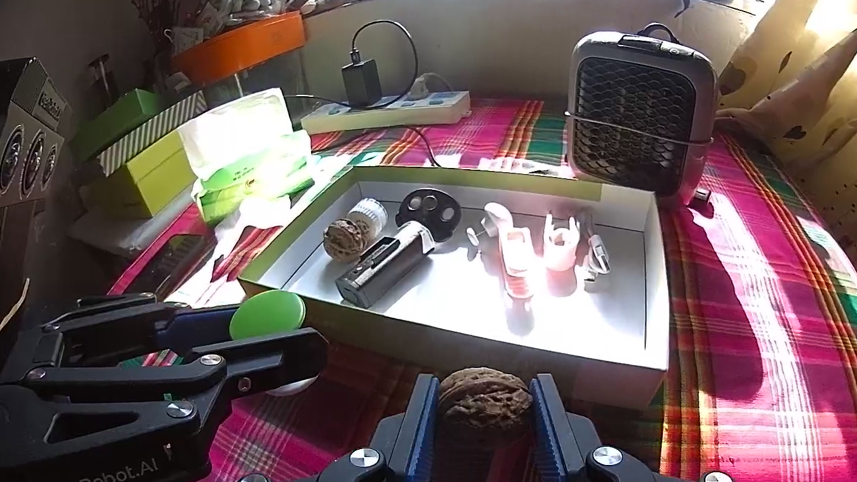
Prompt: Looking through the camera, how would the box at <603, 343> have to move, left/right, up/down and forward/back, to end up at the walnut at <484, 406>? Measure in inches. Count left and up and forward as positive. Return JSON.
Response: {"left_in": 2.5, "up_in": -0.2, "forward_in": -3.4}

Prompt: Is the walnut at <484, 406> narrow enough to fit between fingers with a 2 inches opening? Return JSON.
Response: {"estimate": true}

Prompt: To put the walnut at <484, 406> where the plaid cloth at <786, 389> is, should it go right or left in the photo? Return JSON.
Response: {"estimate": "right"}

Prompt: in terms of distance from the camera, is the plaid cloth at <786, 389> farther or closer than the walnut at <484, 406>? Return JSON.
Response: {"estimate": "farther"}

